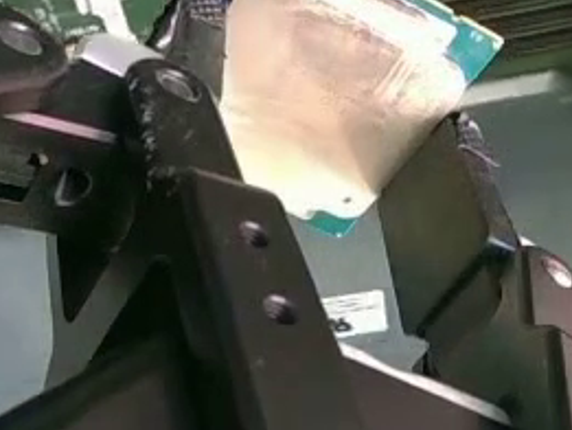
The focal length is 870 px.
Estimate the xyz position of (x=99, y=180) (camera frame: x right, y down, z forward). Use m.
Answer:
(-0.023, -0.004, 0.108)

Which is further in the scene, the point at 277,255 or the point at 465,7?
the point at 465,7

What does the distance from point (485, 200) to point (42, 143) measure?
0.067m

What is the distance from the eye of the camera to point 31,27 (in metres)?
0.105

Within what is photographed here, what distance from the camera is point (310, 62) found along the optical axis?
0.462ft

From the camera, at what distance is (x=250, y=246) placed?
0.284ft

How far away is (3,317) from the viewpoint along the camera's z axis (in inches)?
11.44

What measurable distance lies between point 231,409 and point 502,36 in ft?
0.917

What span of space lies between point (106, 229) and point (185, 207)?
2.5 centimetres

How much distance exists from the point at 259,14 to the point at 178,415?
0.078 metres

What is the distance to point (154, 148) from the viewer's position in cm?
9.8

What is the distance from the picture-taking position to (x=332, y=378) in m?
0.076

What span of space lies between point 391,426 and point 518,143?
24.5cm

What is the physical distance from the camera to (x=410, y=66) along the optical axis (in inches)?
5.57

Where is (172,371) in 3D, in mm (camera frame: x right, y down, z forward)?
(-10, 14, 77)

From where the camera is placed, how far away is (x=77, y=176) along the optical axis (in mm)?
109

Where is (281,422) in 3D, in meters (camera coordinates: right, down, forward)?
(0.000, 0.016, 0.068)

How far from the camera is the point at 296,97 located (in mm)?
145

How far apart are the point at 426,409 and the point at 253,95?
71 millimetres
